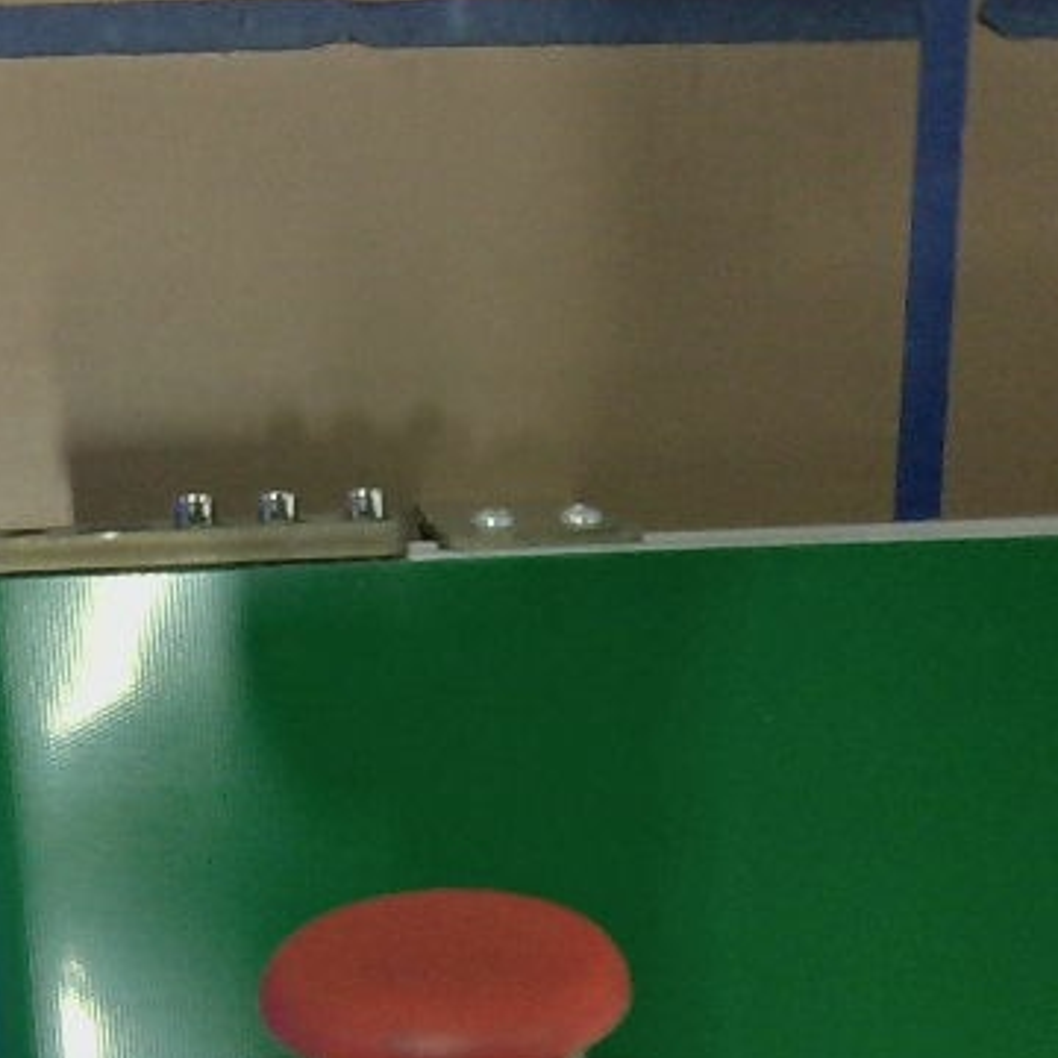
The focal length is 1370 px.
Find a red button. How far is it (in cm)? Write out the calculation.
Location: (433, 997)
Edges: (263, 997), (630, 997)
Span in the image = 630 - 263 = 367 px
Actual span: about 3.9 cm
Depth = focal length * actual span / span in the image = 1370 * 3.9 / 367 = 14.6 cm
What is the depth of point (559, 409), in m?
0.296
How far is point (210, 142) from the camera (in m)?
0.284
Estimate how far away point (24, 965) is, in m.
0.255
